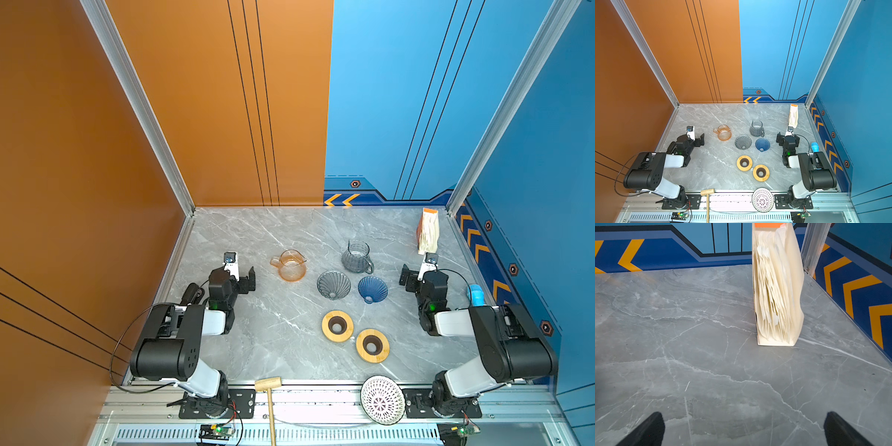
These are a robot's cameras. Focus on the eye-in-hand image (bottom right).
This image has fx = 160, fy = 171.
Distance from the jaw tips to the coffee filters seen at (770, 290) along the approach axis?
14.3 cm
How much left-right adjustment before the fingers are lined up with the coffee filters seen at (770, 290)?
3.3 cm to the right
